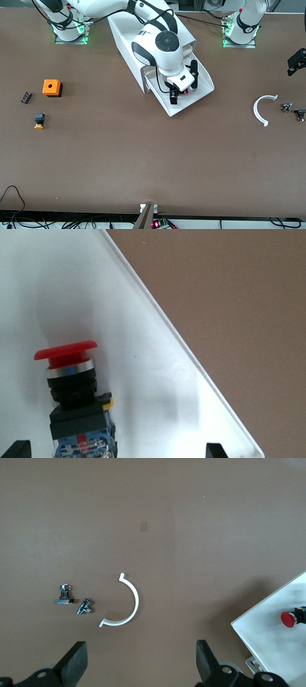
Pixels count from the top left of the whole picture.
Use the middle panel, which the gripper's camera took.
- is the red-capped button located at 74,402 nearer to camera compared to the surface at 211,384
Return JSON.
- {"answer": true}
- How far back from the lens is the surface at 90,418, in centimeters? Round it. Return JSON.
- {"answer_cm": 17}
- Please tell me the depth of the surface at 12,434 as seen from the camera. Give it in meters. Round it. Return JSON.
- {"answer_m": 0.20}
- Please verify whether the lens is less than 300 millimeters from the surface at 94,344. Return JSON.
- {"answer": true}
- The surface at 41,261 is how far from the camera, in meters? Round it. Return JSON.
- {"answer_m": 0.20}
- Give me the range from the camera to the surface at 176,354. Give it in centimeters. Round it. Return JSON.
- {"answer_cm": 21}
